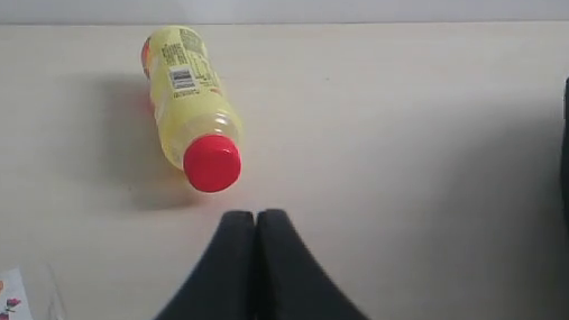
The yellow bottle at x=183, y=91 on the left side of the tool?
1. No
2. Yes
2
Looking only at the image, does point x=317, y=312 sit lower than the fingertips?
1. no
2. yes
2
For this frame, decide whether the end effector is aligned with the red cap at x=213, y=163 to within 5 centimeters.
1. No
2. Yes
1
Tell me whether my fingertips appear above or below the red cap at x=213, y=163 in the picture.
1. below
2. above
1
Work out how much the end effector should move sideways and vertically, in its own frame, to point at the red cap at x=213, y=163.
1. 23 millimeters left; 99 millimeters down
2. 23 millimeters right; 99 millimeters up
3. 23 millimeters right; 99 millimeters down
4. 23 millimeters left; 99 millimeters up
1
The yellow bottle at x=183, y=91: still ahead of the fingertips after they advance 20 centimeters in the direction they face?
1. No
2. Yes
2
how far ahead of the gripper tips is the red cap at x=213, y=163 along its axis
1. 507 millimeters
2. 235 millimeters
2
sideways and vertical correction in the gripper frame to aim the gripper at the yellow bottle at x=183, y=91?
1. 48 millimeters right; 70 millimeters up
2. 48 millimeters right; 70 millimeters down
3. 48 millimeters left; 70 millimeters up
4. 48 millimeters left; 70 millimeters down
4
